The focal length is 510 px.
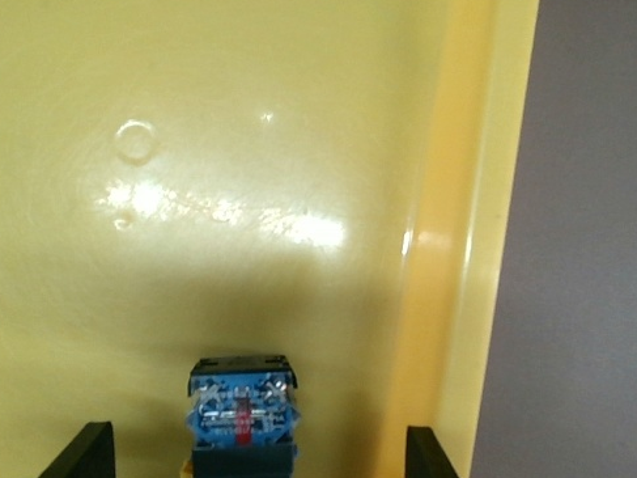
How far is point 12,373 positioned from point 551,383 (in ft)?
0.681

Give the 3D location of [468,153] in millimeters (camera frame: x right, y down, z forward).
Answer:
(52, -29, 178)

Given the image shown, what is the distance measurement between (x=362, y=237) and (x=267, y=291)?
0.042 m

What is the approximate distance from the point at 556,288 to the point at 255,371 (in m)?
0.127

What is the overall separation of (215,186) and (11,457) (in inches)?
4.87

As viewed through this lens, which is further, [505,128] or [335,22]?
[335,22]

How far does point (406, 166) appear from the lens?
0.198m

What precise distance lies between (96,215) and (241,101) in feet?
0.225

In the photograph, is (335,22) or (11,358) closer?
(11,358)

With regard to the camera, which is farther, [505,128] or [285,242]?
[285,242]

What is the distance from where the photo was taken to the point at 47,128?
0.599 feet

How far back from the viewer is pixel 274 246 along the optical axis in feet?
0.627

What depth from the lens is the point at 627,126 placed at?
21.4 centimetres

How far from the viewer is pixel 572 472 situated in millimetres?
205

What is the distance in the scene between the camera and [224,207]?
18.9 cm

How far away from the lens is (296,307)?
191 millimetres

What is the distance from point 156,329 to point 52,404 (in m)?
0.046

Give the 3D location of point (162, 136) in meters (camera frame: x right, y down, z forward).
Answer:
(-0.058, -0.038, 0.188)

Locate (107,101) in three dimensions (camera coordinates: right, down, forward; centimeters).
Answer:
(-7.8, -5.1, 18.6)

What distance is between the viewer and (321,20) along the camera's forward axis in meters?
0.197

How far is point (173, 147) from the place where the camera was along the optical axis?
188 millimetres
